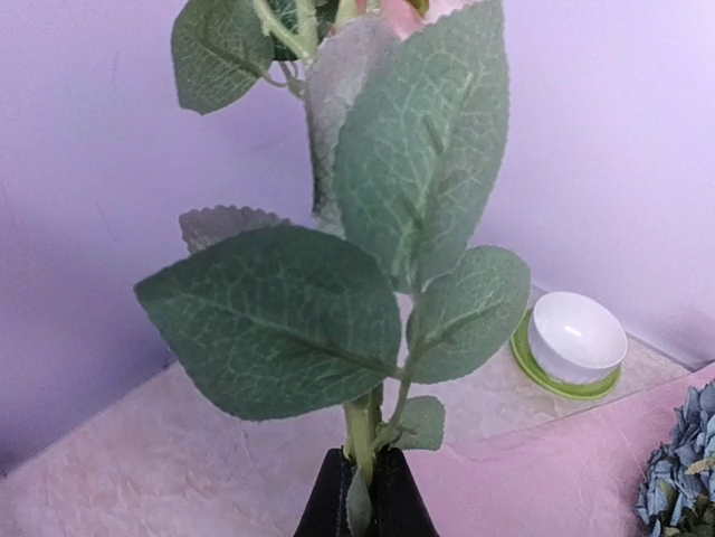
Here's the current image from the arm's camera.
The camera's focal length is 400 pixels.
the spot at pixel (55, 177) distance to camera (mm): 247
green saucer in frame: 1.
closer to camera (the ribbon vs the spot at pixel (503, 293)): Not visible.
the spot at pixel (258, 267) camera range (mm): 66
